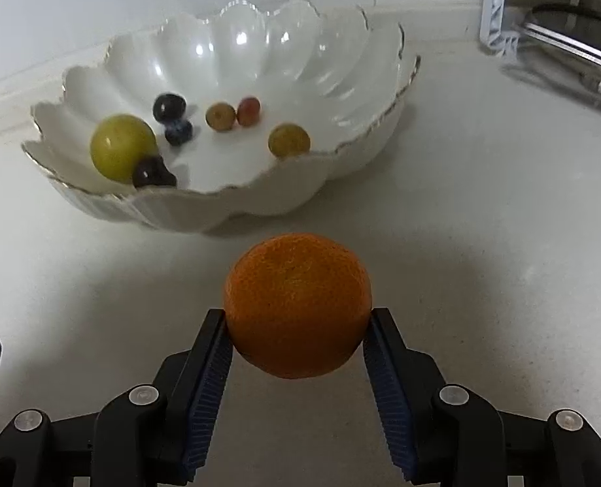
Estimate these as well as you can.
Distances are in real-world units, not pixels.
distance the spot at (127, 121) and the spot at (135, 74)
12.3 cm
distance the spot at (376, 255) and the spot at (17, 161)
36.0 cm
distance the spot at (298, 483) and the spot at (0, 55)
49.2 cm
